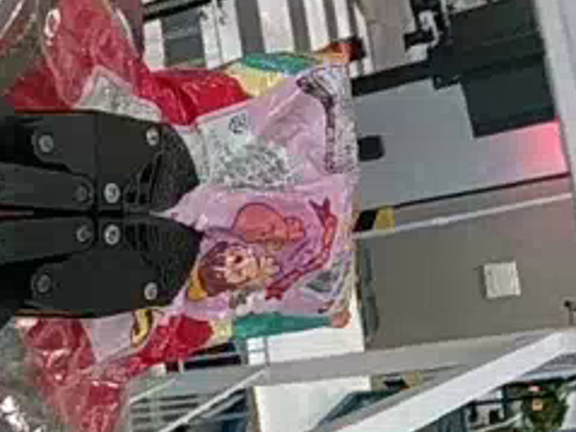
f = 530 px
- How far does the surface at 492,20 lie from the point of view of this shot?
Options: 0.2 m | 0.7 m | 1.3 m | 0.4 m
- 1.3 m
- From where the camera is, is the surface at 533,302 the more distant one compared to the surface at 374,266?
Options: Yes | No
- No
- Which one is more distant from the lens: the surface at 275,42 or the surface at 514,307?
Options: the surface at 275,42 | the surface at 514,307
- the surface at 275,42
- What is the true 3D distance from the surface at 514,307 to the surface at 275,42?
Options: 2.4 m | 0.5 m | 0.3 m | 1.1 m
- 2.4 m
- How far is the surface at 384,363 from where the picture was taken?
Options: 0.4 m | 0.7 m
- 0.4 m
